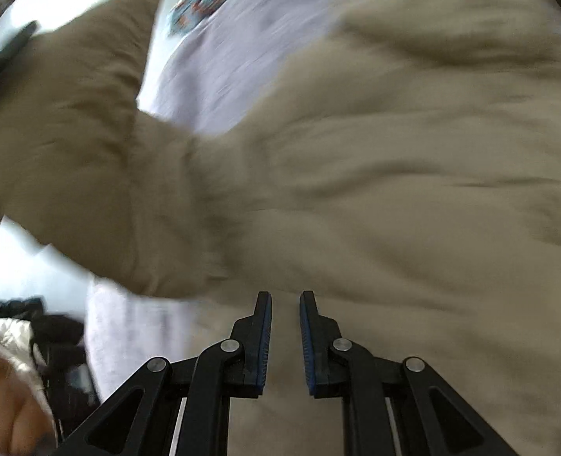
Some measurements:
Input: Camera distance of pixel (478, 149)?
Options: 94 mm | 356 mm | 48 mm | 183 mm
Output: 94 mm
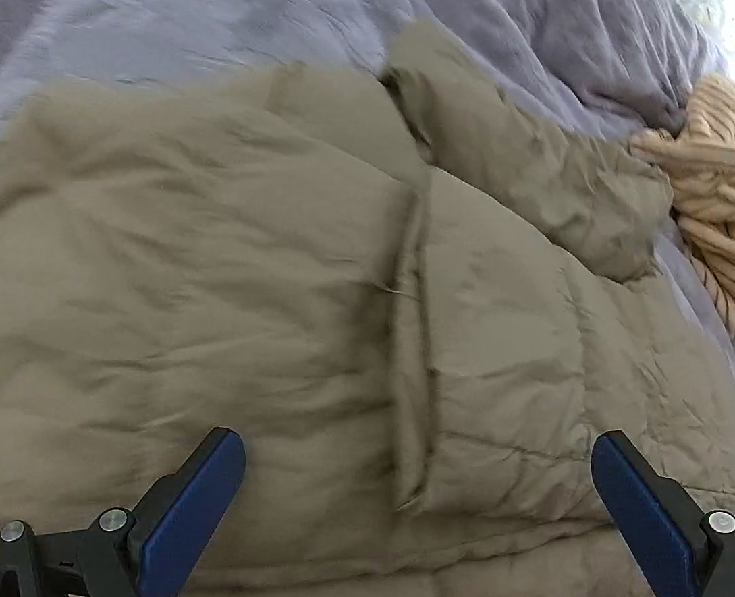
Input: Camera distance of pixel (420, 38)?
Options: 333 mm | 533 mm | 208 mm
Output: 208 mm
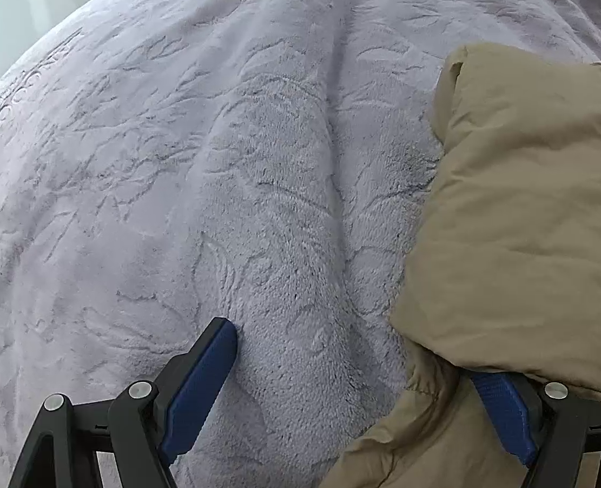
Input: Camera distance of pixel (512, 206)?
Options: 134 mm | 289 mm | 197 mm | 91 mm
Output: 91 mm
